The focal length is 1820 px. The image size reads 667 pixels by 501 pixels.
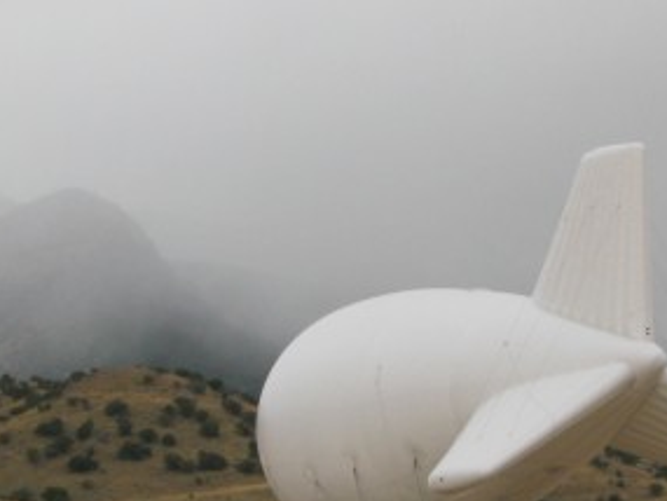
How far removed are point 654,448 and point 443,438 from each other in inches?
214

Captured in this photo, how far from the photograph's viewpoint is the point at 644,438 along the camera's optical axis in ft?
131

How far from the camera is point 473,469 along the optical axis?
116 feet

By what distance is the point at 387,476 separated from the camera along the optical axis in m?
39.0

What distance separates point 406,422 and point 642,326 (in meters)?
5.29

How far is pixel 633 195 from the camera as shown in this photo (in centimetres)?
3796

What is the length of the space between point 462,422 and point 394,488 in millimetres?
2708

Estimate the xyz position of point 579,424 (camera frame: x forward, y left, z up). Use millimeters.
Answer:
(36519, -4946, -3508)

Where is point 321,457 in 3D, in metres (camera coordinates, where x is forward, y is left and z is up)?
(40.03, 0.26, -4.57)

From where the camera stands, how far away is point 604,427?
37909 mm

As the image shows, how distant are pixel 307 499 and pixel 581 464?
6251 mm

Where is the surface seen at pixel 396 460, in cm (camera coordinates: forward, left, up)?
(3867, -135, -446)

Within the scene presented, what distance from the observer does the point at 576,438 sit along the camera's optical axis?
123 ft

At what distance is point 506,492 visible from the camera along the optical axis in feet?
127

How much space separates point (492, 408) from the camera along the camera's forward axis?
36.8 meters

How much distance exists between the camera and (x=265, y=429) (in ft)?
138

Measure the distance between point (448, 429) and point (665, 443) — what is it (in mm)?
5571
